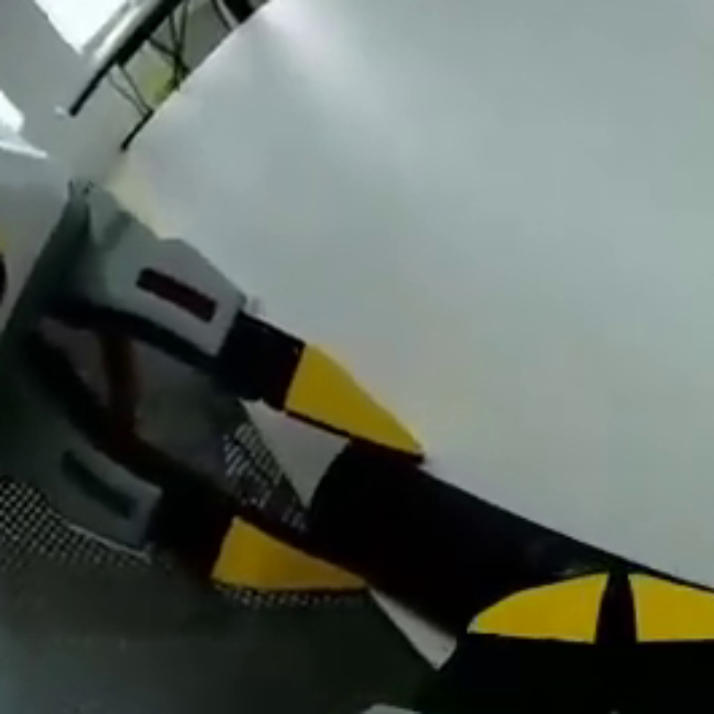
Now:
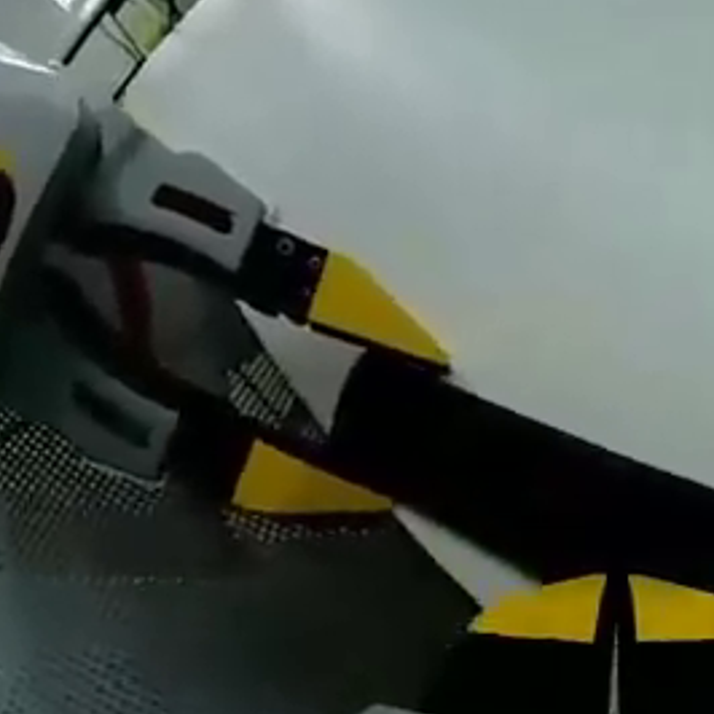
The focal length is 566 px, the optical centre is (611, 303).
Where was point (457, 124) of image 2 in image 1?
[444, 198]
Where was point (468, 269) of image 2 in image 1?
[451, 344]
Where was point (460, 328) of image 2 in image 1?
[442, 402]
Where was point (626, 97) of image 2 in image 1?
[608, 172]
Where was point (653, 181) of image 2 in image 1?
[632, 256]
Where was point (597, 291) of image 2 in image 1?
[575, 367]
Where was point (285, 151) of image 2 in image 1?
[281, 219]
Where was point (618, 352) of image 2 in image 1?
[595, 429]
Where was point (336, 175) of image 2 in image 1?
[328, 246]
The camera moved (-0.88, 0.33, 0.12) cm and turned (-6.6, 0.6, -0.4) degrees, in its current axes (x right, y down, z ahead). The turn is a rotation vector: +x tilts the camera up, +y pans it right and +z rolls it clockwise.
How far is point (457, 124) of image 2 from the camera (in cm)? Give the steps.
Match in image 1: (444, 198)
Lens distortion: too large to triangulate
Depth: about 22.5 cm
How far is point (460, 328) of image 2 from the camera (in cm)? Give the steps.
Match in image 1: (442, 402)
Lens distortion: too large to triangulate
Depth: about 18.3 cm
